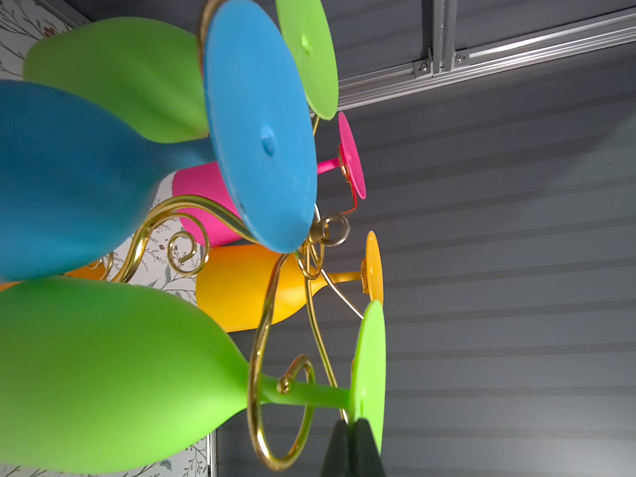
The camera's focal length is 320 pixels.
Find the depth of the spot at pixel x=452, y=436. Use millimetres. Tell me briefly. 478 millimetres from the camera.
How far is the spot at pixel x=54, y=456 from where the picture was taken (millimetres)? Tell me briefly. Maybe 129 millimetres.
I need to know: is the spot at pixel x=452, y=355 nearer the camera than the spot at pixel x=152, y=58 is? nope
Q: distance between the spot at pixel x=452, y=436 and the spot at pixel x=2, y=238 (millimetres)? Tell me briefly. About 563 millimetres apart.
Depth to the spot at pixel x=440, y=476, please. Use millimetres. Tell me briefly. Maybe 476 millimetres.
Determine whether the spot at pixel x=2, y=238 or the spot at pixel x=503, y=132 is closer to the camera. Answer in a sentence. The spot at pixel x=2, y=238 is nearer.
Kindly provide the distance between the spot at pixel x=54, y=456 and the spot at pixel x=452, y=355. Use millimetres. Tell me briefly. Roughly 497 millimetres in a straight line.
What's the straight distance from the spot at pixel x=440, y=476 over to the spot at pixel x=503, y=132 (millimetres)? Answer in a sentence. It comes to 534 millimetres.
